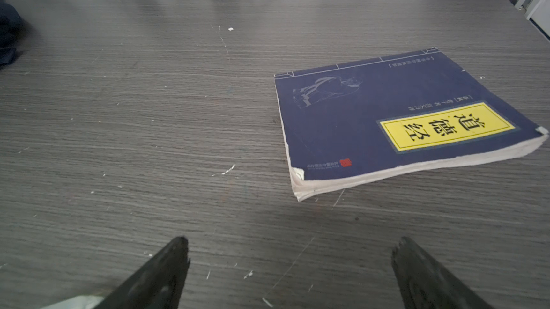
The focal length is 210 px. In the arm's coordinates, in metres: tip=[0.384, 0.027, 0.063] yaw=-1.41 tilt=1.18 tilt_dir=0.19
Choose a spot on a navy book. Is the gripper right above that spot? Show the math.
Navy book: at (379, 118)
Spot straight below the gripper: (298, 268)
Error right in the picture ≈ 0.070 m
Error up in the picture ≈ 0.096 m
Picture right, in the arm's axes = (cos(yaw), sin(yaw)) = (cos(-1.41), sin(-1.41)) = (0.160, -0.987)
Picture up, in the arm's axes = (-sin(yaw), cos(yaw)) = (0.987, 0.160)
Move = error right · picture right + error up · picture up = 0.070 · (0.160, -0.987) + 0.096 · (0.987, 0.160) = (0.106, -0.054) m
Goal = tip + move = (0.384, 0.027) + (0.106, -0.054) = (0.490, -0.027) m
Length of the move = √(0.106² + (-0.054)²) = 0.119 m
Lined up (within 0.02 m)? 0.119 ≥ 0.02, so no
